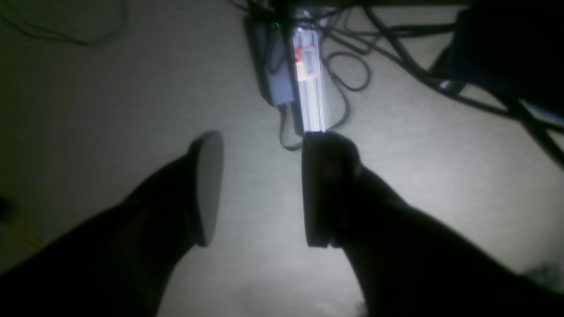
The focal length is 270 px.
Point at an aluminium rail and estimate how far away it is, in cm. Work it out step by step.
Pixel: (309, 81)
Opposite edges: (296, 81), (322, 78)
Span in the image = √((322 − 296)² + (81 − 78)²) = 26 px
Actual span ≈ 6.4 cm
Distance from the camera = focal length × actual span ÷ span in the image = 270 × 6.4 ÷ 26 = 66.5 cm
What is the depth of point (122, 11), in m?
0.576
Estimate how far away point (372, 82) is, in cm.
72.0
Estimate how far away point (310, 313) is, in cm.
119.3
